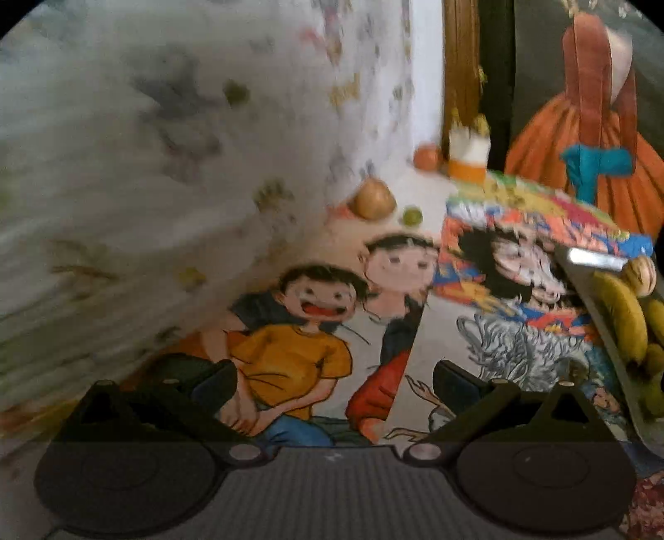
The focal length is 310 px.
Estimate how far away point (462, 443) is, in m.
0.06
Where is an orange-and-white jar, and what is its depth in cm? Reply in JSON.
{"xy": [469, 160], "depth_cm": 50.8}
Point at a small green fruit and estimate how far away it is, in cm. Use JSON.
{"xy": [413, 216], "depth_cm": 36.0}
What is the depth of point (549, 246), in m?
0.34
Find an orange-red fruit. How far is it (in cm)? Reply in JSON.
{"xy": [428, 157], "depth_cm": 56.4}
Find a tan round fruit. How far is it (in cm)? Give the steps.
Location: (372, 200)
Edges: (361, 219), (387, 185)
Apparent size = √((387 − 361)² + (219 − 185)²) = 43 px
Physical size ≈ 5.2 cm
Distance = focal length × physical size ÷ apparent size = 310 × 5.2 ÷ 43 = 37.5 cm
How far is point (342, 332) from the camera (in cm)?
21.8
